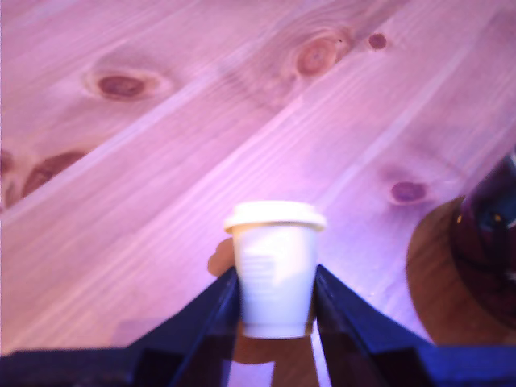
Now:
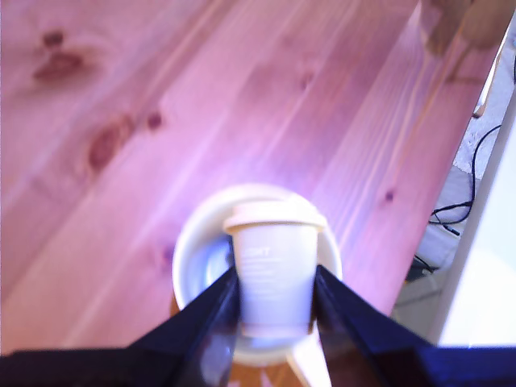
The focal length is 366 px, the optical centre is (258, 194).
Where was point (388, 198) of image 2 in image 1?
out of view
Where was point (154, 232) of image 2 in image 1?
[379, 163]
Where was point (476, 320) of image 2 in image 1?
out of view
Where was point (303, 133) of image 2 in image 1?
out of view
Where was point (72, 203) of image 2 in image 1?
[275, 108]
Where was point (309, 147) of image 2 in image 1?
out of view
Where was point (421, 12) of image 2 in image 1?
out of view
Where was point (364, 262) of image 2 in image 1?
out of view
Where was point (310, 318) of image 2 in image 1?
moved
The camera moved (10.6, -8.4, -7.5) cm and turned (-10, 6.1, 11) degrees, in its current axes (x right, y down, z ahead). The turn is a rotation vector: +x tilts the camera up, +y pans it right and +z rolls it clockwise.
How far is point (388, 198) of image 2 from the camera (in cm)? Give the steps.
Same point in image 1: out of view, so can't triangulate
Estimated depth ≈ 28.1 cm
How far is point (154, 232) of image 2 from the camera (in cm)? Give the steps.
Same point in image 1: (379, 163)
Lens distortion: small
Without the rotation = (379, 163) rotated by (10, -6.1, -11) degrees = (326, 80)
Shift in x = 326 - 154 = 172 px
Pixels from centre = 326 - 258 = 68 px
Depth = (focal length * move right - pixels from centre * move ahead) / shift = (366 * 10.6 - 68 * (-7.5)) / 172 = (3879.6 - (-510)) / 172 = 4389.6 / 172 = 25.5 cm
